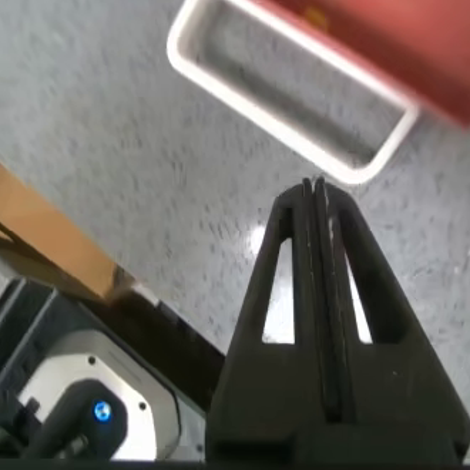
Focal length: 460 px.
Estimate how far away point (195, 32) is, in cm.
30.2
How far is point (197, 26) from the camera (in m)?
0.289
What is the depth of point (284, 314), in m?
0.312
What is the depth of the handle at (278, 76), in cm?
27.1
